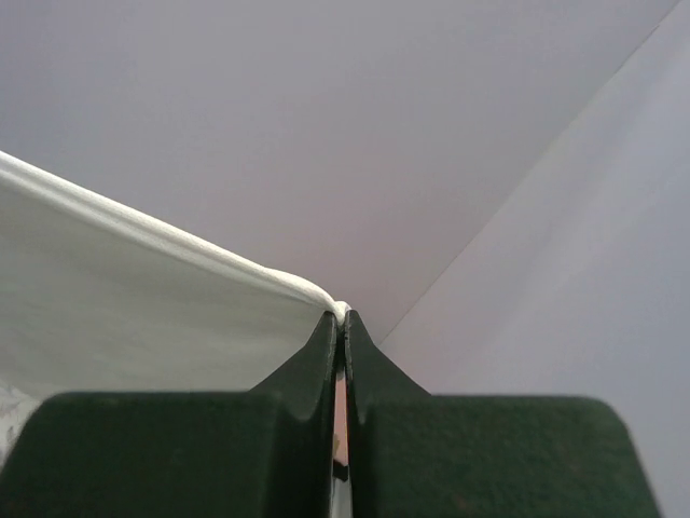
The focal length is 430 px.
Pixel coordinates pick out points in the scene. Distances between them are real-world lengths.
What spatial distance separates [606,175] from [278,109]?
1.537 ft

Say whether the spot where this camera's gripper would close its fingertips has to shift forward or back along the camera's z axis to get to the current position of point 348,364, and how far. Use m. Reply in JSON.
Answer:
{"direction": "back", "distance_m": 0.053}

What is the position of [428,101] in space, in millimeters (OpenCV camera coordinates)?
(125, -243, 636)

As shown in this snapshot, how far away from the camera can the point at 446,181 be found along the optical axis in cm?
70.2

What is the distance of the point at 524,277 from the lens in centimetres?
56.6

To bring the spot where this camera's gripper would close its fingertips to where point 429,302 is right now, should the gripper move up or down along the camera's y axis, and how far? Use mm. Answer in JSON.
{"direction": "down", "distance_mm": 54}

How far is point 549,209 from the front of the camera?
584mm

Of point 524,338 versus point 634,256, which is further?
point 524,338

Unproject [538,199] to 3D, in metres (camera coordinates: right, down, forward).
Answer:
(0.284, -0.095, 0.620)

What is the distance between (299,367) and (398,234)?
2.255ft

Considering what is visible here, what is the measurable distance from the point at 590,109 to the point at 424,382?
47.7 centimetres

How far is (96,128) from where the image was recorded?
2.297ft

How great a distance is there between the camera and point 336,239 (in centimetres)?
78.4

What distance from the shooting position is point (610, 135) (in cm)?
53.6

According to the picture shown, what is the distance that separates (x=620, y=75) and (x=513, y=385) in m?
0.449

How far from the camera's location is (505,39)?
0.581m

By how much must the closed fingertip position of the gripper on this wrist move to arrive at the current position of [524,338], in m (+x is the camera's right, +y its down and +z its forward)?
(0.220, 0.072, 0.365)

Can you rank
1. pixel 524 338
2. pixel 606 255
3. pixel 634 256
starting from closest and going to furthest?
pixel 634 256 → pixel 606 255 → pixel 524 338

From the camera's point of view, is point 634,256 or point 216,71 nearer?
point 634,256

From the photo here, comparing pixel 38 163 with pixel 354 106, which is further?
pixel 38 163

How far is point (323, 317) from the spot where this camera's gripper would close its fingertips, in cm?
1.7

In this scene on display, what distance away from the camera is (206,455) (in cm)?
3.1

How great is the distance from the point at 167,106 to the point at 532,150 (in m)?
0.580

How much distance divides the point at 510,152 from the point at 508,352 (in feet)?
1.049

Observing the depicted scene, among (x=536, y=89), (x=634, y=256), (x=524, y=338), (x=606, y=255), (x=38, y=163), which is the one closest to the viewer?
(x=634, y=256)

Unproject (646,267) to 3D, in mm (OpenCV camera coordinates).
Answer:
(291, 3, 405)

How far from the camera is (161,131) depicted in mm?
695
